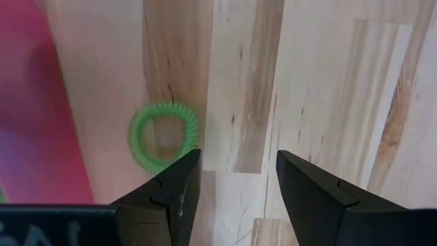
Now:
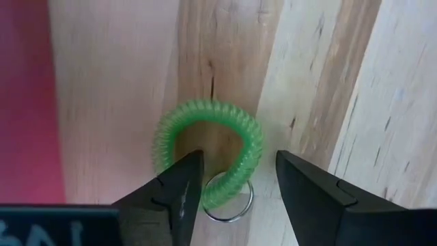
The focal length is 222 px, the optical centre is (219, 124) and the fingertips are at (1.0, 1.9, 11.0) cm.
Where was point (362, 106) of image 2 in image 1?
[281, 102]
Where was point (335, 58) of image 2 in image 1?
[255, 72]
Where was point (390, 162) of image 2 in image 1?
[310, 139]
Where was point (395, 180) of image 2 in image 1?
[316, 149]
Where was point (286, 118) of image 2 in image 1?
[227, 117]
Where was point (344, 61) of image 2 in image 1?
[261, 73]
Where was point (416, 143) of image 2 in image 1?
[325, 123]
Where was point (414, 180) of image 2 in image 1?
[330, 148]
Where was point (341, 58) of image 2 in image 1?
[259, 72]
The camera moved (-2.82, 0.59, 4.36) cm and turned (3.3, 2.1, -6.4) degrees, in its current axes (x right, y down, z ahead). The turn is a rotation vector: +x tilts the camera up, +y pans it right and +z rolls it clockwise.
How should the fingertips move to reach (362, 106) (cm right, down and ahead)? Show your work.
In image 1: (281, 102)
Lens distortion: small
With the camera's turn undone = (281, 102) rotated by (-3.3, -2.1, 6.4) degrees = (273, 121)
Parallax in x = 273 - 362 = -89 px
Pixels from centre = 273 - 219 = 54 px
Depth = (focal length * move right - pixels from centre * move ahead) / parallax = (222 * (-2.82) - 54 * 4.36) / (-89) = (-626.04 - 235.44) / (-89) = -861.48 / (-89) = 9.7 cm
Right of the camera = (x - centre x) * depth / focal length = (362 - 219) * 9.7 / 222 = 6.2 cm
Down from the camera = (y - centre y) * depth / focal length = (106 - 124) * 9.7 / 222 = -0.8 cm
From the fingertips = (right, down, depth) - fingertips = (6.2, -0.8, 9.7) - (1.0, 1.9, 11.0) = (5.2, -2.7, -1.3) cm
If I closed now, would that point be between the fingertips? no
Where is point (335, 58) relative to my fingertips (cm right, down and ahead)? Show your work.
In image 1: (255, 72)
Lens distortion: small
With the camera's turn undone = (255, 72) rotated by (-3.3, -2.1, 6.4) degrees = (251, 89)
Parallax in x = 251 - 335 = -84 px
Pixels from centre = 251 - 219 = 32 px
Depth = (focal length * move right - pixels from centre * move ahead) / parallax = (222 * (-2.82) - 32 * 4.36) / (-84) = (-626.04 - 139.52) / (-84) = -765.56 / (-84) = 9.1 cm
Right of the camera = (x - centre x) * depth / focal length = (335 - 219) * 9.1 / 222 = 4.8 cm
Down from the camera = (y - centre y) * depth / focal length = (58 - 124) * 9.1 / 222 = -2.7 cm
From the fingertips = (right, down, depth) - fingertips = (4.8, -2.7, 9.1) - (1.0, 1.9, 11.0) = (3.8, -4.6, -1.9) cm
If I closed now, would that point be between the fingertips? no
